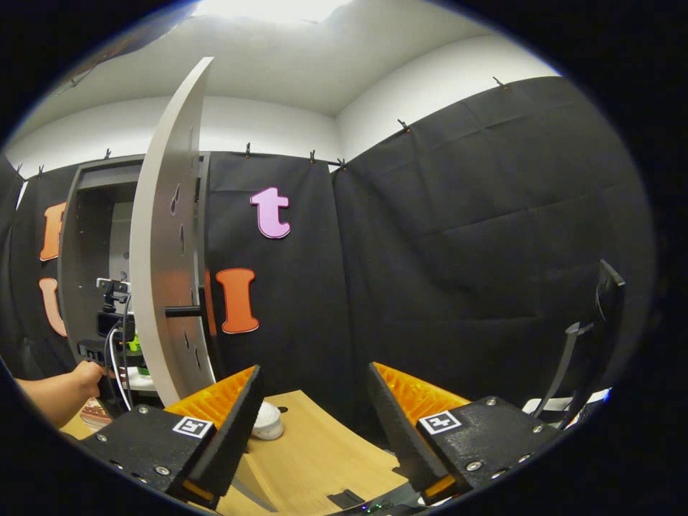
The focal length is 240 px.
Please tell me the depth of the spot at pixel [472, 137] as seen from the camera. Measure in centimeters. 73.5 centimeters
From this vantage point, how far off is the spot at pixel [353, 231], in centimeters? 122.2 centimeters
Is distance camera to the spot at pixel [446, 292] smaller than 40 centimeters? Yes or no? no
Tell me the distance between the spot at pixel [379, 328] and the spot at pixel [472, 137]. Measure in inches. 43.0 inches
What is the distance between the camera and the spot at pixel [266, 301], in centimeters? 97.0 centimeters
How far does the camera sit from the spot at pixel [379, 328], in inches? 42.4 inches
